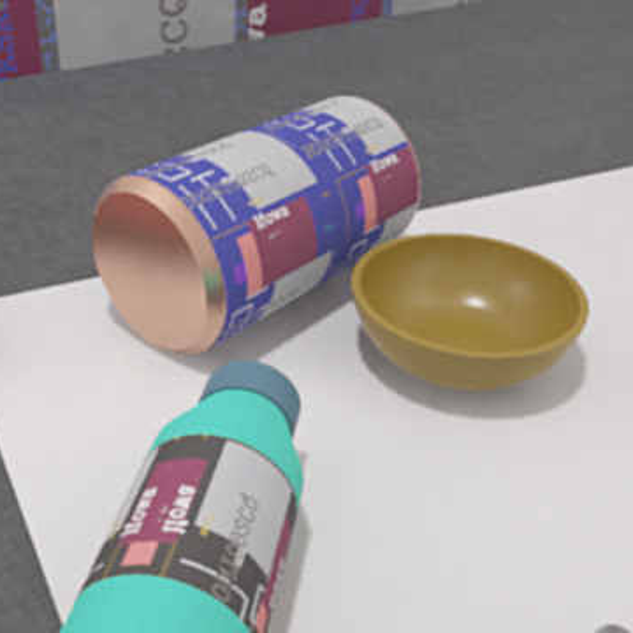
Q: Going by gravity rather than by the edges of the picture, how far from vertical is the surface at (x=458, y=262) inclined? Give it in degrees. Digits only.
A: 24
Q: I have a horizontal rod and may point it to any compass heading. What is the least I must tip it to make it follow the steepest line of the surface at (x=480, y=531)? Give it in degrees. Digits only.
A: 0
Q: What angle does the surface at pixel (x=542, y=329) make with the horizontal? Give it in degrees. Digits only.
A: 49
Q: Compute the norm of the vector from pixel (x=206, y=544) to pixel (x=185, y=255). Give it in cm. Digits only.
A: 11.8
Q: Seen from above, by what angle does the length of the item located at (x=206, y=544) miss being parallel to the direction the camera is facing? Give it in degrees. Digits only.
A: 8
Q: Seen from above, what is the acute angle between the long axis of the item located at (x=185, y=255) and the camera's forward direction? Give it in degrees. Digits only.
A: 38
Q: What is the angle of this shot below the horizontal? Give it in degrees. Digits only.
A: 33
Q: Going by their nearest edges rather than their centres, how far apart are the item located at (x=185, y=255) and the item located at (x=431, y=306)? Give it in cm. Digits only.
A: 0.8
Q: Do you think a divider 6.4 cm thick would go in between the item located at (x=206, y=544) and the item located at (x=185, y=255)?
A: No.
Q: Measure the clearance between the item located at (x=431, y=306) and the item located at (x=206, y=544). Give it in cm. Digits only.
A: 4.3
